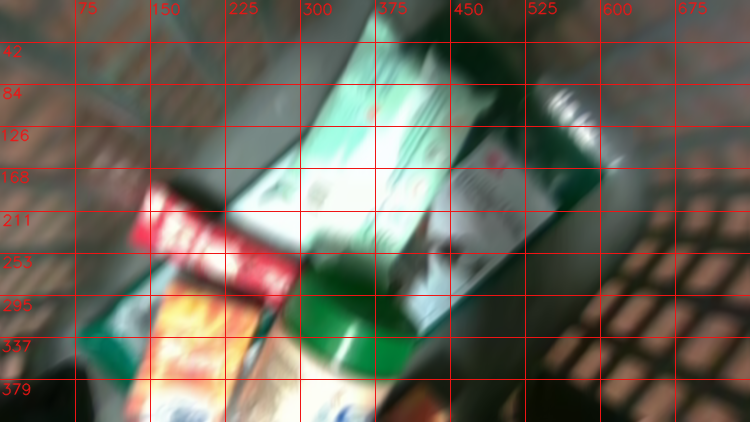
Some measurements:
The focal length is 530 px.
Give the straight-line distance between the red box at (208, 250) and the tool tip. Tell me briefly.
0.202 m.
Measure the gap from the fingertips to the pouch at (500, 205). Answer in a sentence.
The pouch at (500, 205) is 0.250 m away.
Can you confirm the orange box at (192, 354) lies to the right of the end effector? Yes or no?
No.
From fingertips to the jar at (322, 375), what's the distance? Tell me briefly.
About 0.148 m straight-line.
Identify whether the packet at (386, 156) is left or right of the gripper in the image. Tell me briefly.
right
